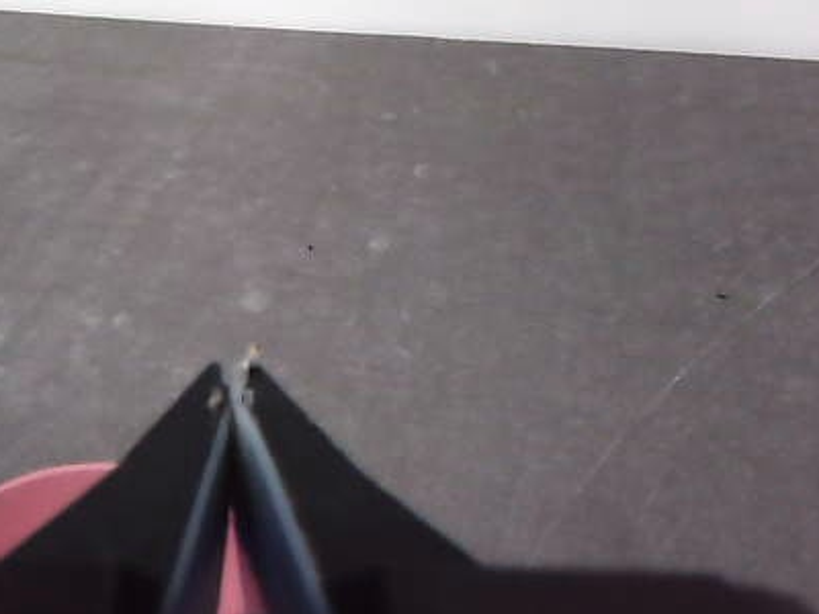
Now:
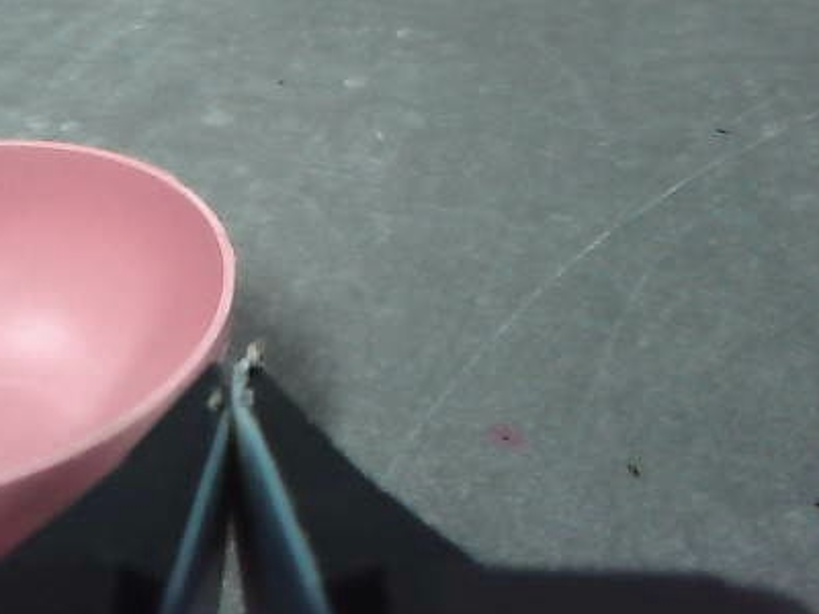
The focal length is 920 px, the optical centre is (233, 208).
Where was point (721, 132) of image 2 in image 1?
[722, 297]
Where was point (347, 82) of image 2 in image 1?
[372, 244]
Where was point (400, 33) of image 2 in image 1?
[417, 171]
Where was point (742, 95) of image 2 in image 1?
[742, 244]
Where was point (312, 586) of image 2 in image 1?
on the gripper
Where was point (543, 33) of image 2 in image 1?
[553, 166]
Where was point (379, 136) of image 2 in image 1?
[405, 317]
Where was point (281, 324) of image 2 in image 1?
hidden
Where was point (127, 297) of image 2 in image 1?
hidden
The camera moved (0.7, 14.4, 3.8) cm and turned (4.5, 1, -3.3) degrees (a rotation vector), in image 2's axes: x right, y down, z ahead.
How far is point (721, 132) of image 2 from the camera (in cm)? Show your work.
Same point in image 1: (722, 297)
Lens distortion: small
Corrected for the turn = (722, 297) rotated by (-4.5, -1, 3.3) degrees = (699, 397)
Disparity in y = 397 - 132 = 265 px
Pixels from centre = 397 - 208 = 189 px
Depth = (focal length · move down - pixels from centre · move ahead) / disparity = (920 · 14.4 - 189 · 3.8) / 265 = (13248 - 718.2) / 265 = 12529.8 / 265 = 47.3 cm
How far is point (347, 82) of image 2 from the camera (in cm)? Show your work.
Same point in image 1: (372, 244)
Lens distortion: small
Corrected for the turn = (372, 244) rotated by (-4.5, -1, 3.3) degrees = (352, 324)
Disparity in y = 324 - 82 = 242 px
Pixels from centre = 324 - 208 = 116 px
Depth = (focal length · move down - pixels from centre · move ahead) / disparity = (920 · 14.4 - 116 · 3.8) / 242 = (13248 - 440.8) / 242 = 12807.2 / 242 = 52.9 cm
